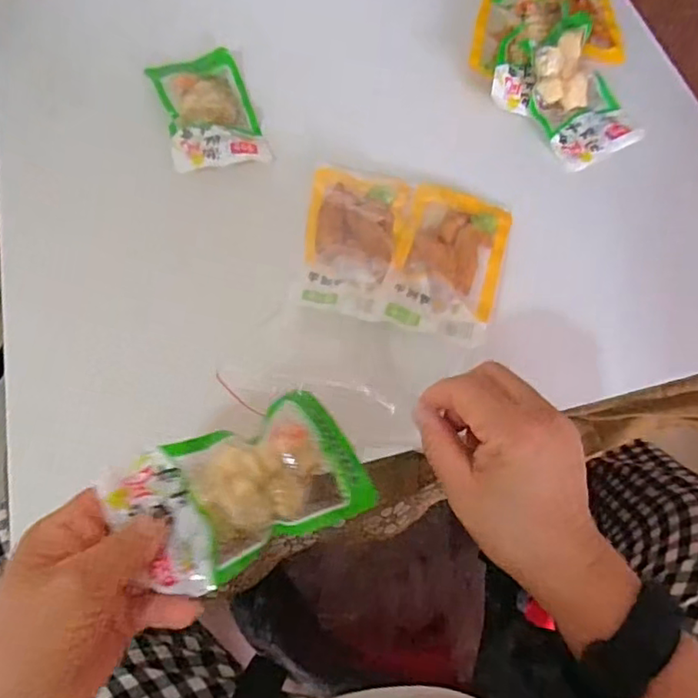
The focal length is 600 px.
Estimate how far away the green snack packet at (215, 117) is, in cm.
52.1
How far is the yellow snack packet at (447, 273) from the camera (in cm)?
46.1
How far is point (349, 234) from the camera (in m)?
0.46
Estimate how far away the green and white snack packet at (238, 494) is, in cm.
31.3
